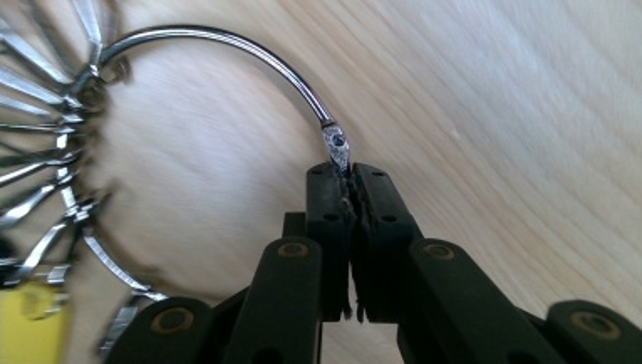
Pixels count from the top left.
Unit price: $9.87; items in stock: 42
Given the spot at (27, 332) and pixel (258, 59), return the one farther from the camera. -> The spot at (27, 332).
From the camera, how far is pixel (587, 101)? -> About 10.5cm.
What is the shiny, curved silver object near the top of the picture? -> A large metal ring
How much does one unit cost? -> One unit costs $9.87.
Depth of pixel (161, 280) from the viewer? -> About 12.4cm.
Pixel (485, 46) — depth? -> About 10.0cm.
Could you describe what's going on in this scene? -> A black two-fingered gripper is reaching over a light wood-grain surface and holding a shiny metal ring. Many small metal clips hang from the ring along the left side, and something yellow is visible in the lower left corner.
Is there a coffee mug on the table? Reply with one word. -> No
